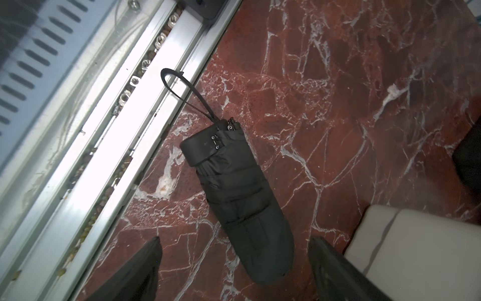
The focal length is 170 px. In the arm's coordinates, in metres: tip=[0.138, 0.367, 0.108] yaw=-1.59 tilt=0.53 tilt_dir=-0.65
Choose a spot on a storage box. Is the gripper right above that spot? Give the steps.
Storage box: pixel (416, 247)
Spot straight below the gripper: (215, 204)
Gap right in the image ≈ 0.203 m
Gap up in the image ≈ -0.048 m
Image right, in the arm's axes = (cos(yaw), sin(yaw)) = (cos(-1.59), sin(-1.59)) = (-0.019, -1.000)
Image up, in the arm's axes = (-sin(yaw), cos(yaw)) = (1.000, -0.019)
Move = gap right × image right + gap up × image up = 0.203 × (-0.019, -1.000) + (-0.048) × (1.000, -0.019) = (-0.052, -0.202) m
Target = tip + move = (0.138, 0.367) + (-0.052, -0.202) = (0.086, 0.165) m
Distance to move = √((-0.052)² + (-0.202)²) = 0.209 m
Lined up (within 0.02 m)? 0.209 ≥ 0.02, so no
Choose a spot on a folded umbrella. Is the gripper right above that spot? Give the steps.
Folded umbrella: pixel (239, 198)
Spot straight below the gripper: (215, 204)
Gap right in the image ≈ 0.021 m
Gap up in the image ≈ 0.005 m
Image right, in the arm's axes = (cos(yaw), sin(yaw)) = (cos(-1.59), sin(-1.59)) = (-0.019, -1.000)
Image up, in the arm's axes = (-sin(yaw), cos(yaw)) = (1.000, -0.019)
Move = gap right × image right + gap up × image up = 0.021 × (-0.019, -1.000) + 0.005 × (1.000, -0.019) = (0.005, -0.021) m
Target = tip + move = (0.138, 0.367) + (0.005, -0.021) = (0.143, 0.346) m
Distance to move = √(0.005² + (-0.021)²) = 0.022 m
Lined up (within 0.02 m)? 0.022 ≥ 0.02, so no
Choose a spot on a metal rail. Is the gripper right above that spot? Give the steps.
Metal rail: pixel (145, 109)
Spot straight below the gripper: (215, 204)
Gap right in the image ≈ -0.063 m
Gap up in the image ≈ 0.084 m
Image right, in the arm's axes = (cos(yaw), sin(yaw)) = (cos(-1.59), sin(-1.59)) = (-0.019, -1.000)
Image up, in the arm's axes = (-sin(yaw), cos(yaw)) = (1.000, -0.019)
Move = gap right × image right + gap up × image up = -0.063 × (-0.019, -1.000) + 0.084 × (1.000, -0.019) = (0.085, 0.061) m
Target = tip + move = (0.138, 0.367) + (0.085, 0.061) = (0.223, 0.428) m
Distance to move = √(0.085² + 0.061²) = 0.105 m
Lined up (within 0.02 m)? 0.105 ≥ 0.02, so no
